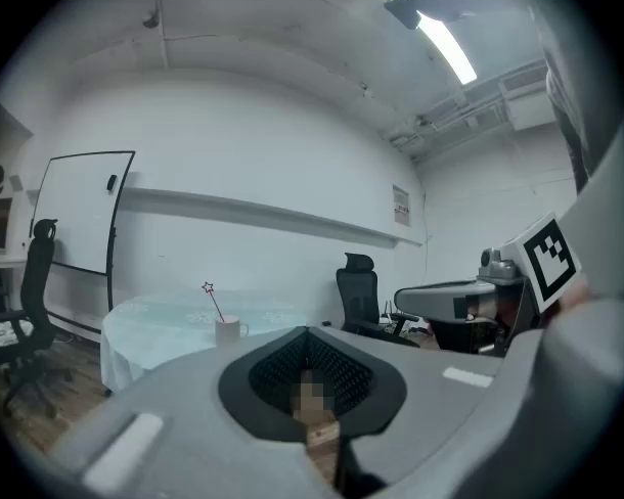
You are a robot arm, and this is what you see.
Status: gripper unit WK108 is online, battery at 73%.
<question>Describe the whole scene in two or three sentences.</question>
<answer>A wide-angle view shows an indoor room with white walls, a whiteboard, black office chairs and a table covered with a pale cloth. A mug with a thin stick in it stands on the table, and grey gripper parts fill the foreground. A black-and-white square marker is visible on the right, and a bright light hangs from the ceiling.</answer>
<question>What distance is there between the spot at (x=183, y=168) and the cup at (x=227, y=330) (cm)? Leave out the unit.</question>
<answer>124.4</answer>
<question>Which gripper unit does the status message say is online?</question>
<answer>The gripper unit that is online is WK108.</answer>
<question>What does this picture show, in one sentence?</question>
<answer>It shows a fisheye view from a gripper in a white-walled room with a cloth-covered table, office chairs and a whiteboard.</answer>
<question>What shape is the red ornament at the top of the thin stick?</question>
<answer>A star</answer>
